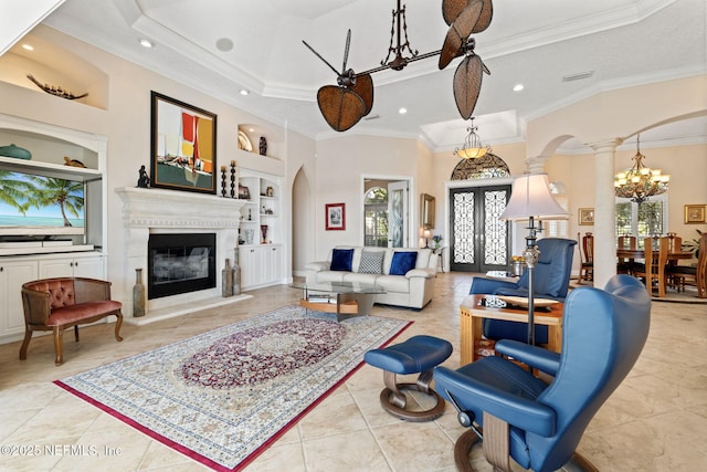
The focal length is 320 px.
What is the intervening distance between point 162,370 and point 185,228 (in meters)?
2.69

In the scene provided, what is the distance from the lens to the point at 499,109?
19.9 feet

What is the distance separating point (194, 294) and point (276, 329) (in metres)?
2.12

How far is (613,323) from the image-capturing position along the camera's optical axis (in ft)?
3.05

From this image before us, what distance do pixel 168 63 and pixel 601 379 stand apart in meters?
5.59

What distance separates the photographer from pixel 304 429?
6.12ft

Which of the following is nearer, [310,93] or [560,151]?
[310,93]

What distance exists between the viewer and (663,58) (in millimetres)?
4168

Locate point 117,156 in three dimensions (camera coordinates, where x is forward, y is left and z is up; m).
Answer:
(4.04, 3.03, 1.02)

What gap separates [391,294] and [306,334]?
1642mm

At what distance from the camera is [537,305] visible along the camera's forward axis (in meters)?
2.50

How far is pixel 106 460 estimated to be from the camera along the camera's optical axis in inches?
63.4

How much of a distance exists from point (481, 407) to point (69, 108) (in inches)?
193

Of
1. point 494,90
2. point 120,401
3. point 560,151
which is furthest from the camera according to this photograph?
point 560,151

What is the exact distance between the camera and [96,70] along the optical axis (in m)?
3.91

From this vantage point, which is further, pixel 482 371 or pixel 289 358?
pixel 289 358

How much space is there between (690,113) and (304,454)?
6.50m

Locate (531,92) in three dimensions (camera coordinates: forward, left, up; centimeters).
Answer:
(523, -296, 238)

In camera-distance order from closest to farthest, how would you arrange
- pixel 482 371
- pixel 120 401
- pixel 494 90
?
pixel 482 371 < pixel 120 401 < pixel 494 90

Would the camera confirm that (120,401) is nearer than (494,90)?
Yes

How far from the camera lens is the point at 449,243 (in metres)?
9.04

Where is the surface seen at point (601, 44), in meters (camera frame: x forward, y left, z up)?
(3.92, -3.08, 2.37)

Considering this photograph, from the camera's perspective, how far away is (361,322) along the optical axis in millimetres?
4027
